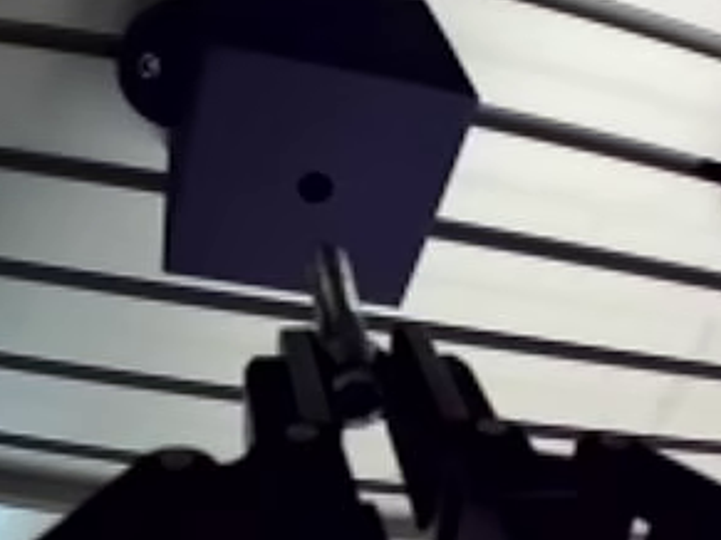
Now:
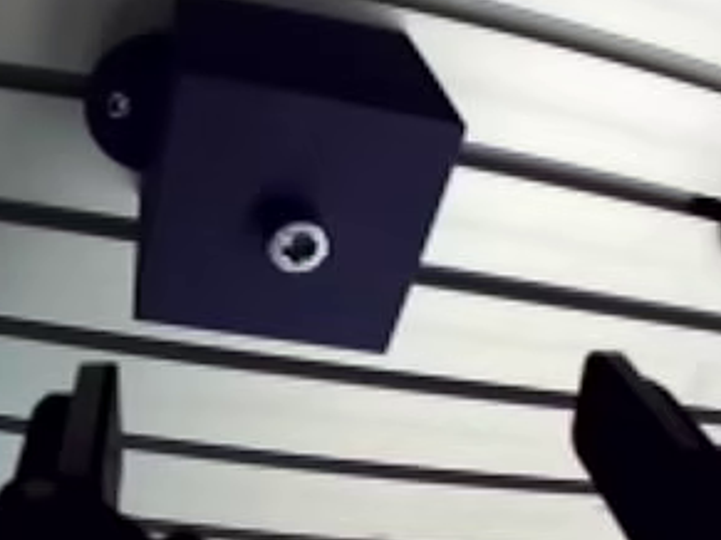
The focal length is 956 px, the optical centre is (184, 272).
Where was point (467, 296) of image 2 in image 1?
[480, 250]
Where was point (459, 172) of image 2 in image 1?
[474, 133]
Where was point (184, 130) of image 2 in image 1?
[214, 96]
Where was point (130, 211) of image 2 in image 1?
[159, 166]
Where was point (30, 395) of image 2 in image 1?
[59, 337]
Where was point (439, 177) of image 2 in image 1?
[453, 143]
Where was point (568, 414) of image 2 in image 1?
[577, 366]
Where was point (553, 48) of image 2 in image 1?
[567, 17]
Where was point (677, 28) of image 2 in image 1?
[688, 0]
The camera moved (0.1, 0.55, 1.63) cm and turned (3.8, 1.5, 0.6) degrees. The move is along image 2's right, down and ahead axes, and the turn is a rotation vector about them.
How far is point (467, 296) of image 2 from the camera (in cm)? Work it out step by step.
Match in image 1: (480, 250)
Lens distortion: too large to triangulate
Depth by eye ≈ 34.7 cm
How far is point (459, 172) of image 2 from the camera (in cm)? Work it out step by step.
Match in image 1: (474, 133)
Lens distortion: too large to triangulate
Depth by eye ≈ 31.8 cm
